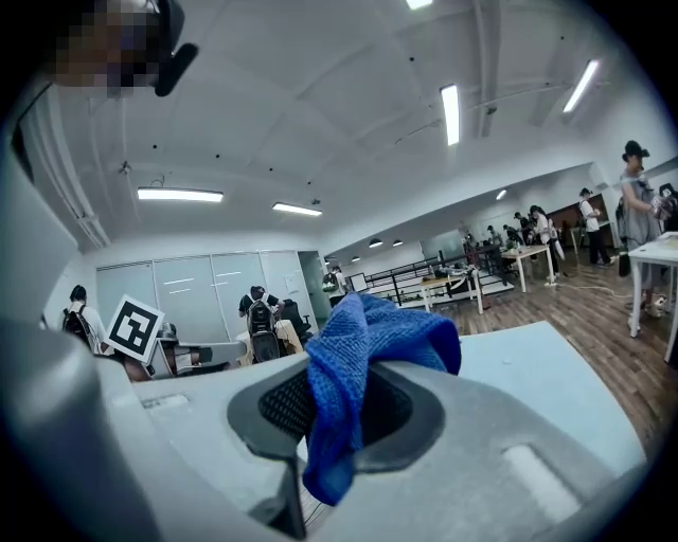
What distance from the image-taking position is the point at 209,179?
7.155ft

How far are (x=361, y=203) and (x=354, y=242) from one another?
112.7 cm

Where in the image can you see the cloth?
[366,355]

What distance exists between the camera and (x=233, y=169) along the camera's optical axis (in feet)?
7.467

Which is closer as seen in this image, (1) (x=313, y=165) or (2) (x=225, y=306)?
(2) (x=225, y=306)

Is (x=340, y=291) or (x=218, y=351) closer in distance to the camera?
(x=218, y=351)

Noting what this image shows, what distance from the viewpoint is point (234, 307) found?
273.6cm

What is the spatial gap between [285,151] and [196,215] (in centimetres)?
217.2

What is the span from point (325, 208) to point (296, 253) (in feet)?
5.635

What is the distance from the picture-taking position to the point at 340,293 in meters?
3.454

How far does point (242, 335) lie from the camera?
2344mm

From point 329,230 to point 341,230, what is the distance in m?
0.429

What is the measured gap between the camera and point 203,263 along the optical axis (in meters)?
2.461

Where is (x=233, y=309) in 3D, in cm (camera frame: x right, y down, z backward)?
(-208.7, 74.0, -270.5)

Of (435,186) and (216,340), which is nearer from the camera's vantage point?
(216,340)

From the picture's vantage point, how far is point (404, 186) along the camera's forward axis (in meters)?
3.490

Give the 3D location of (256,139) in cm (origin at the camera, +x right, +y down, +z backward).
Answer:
(-136.0, -214.1, -195.0)

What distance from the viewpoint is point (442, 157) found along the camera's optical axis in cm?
282.6
